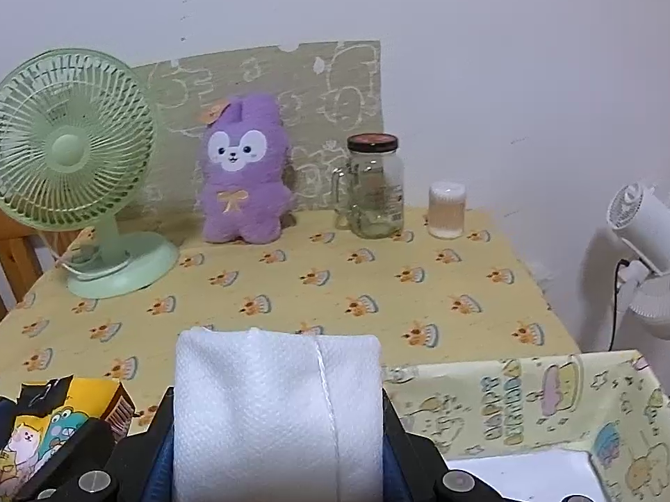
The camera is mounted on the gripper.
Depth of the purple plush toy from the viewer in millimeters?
584
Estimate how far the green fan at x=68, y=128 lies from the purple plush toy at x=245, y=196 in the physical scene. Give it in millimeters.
266
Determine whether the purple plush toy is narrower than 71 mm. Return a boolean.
False
